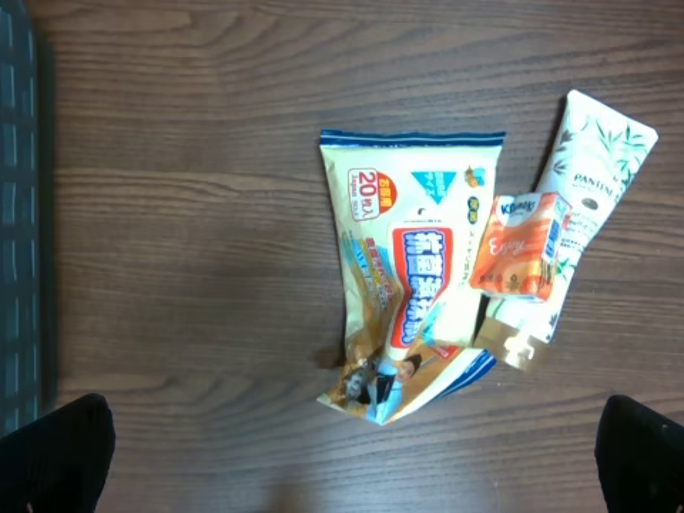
Q: left or right: the white Pantene tube seen at (603, 144) position relative to gripper in the image?
A: right
Q: Which way along the left-right axis of the frame is the hand from the orange packet seen at (513, 271)?
A: left
Q: Quick one: is the snack pouch seen at (409, 178) right or left of the gripper in the frame?
A: right
Q: Which way does the orange packet seen at (513, 271) have to go in the picture to reach the snack pouch seen at (409, 178)? Up or down?
A: up
Q: To get the white Pantene tube seen at (603, 144) onto the orange packet seen at (513, 271), is the required image direction down or up?
A: down
